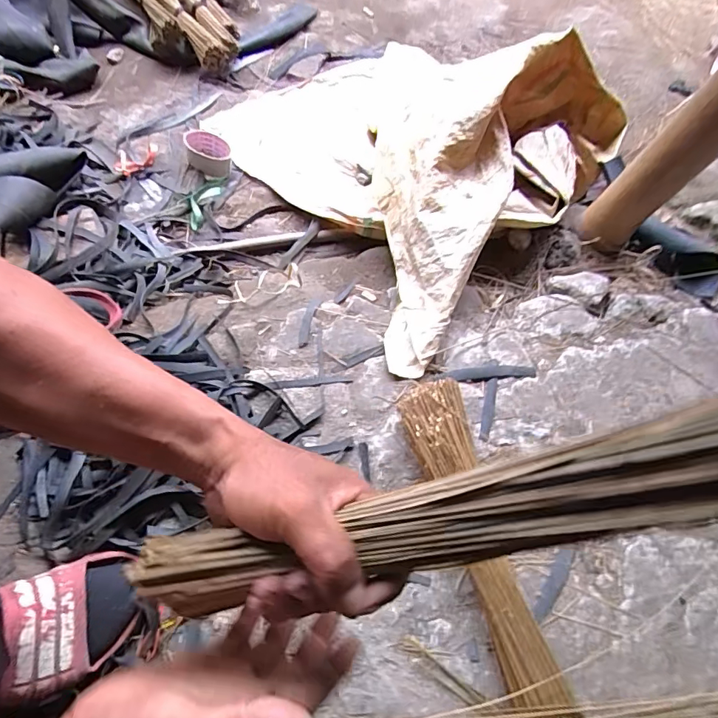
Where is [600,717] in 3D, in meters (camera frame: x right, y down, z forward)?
(0.240, 0.356, 0.478)

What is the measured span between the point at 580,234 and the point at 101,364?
30.24 inches

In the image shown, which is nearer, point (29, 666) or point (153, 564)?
point (153, 564)

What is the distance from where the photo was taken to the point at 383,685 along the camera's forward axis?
50.6 cm

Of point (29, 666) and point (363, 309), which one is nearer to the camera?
point (29, 666)

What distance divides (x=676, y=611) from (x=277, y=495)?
557 mm

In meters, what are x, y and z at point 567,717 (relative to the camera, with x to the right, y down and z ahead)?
(0.206, 0.356, 0.476)

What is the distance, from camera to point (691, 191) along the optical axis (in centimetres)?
87.5

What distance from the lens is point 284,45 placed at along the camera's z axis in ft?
3.57

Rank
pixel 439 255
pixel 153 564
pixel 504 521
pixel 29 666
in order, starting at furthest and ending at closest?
1. pixel 439 255
2. pixel 29 666
3. pixel 153 564
4. pixel 504 521

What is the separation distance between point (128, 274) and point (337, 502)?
0.59 m

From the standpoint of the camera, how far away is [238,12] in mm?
1109

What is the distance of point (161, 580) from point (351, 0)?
4.695 ft

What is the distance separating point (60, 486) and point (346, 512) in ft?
1.48

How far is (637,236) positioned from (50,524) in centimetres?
97.2

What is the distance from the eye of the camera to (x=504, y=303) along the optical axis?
0.76 meters

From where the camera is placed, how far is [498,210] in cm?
69.1

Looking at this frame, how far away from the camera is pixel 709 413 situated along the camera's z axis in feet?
0.75

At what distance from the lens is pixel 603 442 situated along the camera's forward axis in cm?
23.7

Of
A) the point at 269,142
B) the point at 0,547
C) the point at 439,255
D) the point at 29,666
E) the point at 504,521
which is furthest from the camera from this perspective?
the point at 269,142

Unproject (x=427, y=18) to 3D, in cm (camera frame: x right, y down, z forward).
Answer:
(17.0, -85.4, 118.1)

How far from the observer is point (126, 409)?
27.9cm

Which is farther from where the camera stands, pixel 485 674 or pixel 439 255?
pixel 439 255
